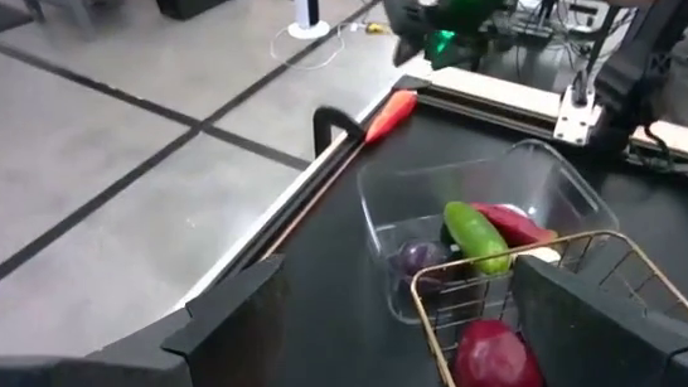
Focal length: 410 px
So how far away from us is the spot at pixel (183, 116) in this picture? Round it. Approximately 226 cm.
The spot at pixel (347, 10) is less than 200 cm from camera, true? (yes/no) No.
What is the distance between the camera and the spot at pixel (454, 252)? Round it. Approximately 46 cm.
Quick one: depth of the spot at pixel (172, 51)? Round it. Approximately 283 cm.
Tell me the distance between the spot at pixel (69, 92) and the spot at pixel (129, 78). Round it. Approximately 32 cm.
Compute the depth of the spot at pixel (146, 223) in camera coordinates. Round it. Approximately 171 cm.
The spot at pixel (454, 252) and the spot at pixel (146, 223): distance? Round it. Approximately 156 cm.
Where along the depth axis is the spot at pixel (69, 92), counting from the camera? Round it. Approximately 247 cm.
